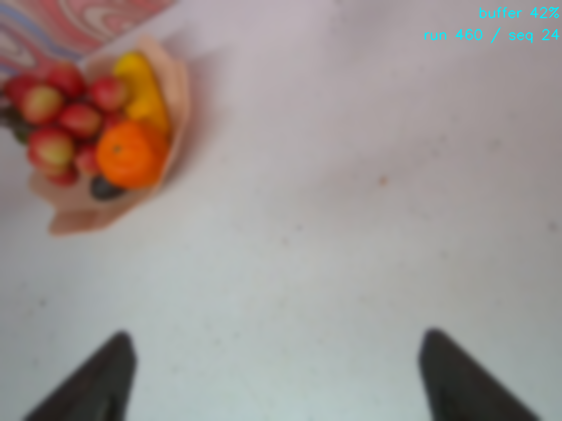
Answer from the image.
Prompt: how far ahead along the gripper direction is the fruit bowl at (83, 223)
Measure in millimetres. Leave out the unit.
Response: 254

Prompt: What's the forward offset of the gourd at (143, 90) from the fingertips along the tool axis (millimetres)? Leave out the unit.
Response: 355

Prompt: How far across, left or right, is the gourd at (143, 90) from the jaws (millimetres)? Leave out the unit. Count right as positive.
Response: -168

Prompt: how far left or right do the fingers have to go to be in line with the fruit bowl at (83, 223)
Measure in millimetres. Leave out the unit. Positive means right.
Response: -226

